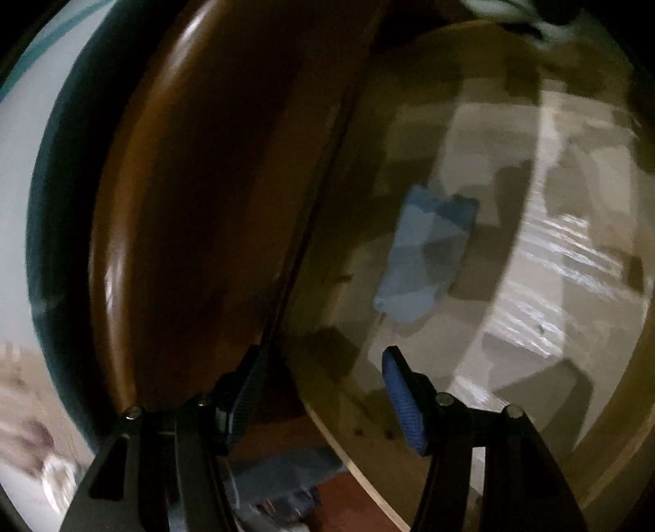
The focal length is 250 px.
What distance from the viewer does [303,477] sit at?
0.638 feet

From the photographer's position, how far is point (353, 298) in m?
0.235

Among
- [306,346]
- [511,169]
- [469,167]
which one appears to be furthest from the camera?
[306,346]

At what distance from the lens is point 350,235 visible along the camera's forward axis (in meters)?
0.244

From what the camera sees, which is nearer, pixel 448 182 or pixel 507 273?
pixel 507 273

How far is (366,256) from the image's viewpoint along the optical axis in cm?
22.8

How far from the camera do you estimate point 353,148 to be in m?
0.230

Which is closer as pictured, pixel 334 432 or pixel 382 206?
pixel 334 432

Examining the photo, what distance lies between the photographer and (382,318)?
0.203 m

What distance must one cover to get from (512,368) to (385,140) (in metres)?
0.229

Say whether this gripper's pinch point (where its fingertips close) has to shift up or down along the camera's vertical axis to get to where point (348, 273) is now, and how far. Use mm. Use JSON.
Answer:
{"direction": "up", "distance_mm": 44}

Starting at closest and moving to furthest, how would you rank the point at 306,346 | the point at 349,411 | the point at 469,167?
1. the point at 469,167
2. the point at 349,411
3. the point at 306,346

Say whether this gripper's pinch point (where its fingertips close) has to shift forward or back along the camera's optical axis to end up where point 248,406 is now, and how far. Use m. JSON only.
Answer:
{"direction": "back", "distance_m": 0.049}

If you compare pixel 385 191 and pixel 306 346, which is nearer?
pixel 385 191

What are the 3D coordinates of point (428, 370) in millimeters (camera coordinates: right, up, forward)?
(74, -61, 160)

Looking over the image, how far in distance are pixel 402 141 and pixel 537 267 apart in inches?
6.48

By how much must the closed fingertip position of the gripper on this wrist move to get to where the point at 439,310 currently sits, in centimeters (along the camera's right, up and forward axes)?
(8.0, 1.6, 3.1)

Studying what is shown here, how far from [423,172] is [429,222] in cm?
4.7

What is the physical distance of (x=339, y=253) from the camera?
0.251 m

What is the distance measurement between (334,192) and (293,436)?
9.15 inches

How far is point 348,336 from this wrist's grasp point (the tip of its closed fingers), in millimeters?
107

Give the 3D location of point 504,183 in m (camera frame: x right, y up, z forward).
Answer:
(0.120, 0.067, 0.127)

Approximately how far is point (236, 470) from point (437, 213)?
0.263 metres

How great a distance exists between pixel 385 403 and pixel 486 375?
89 mm

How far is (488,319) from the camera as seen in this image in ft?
0.432

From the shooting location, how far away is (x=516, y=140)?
0.115 metres

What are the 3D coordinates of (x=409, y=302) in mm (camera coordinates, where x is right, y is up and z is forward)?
(64, -14, 184)
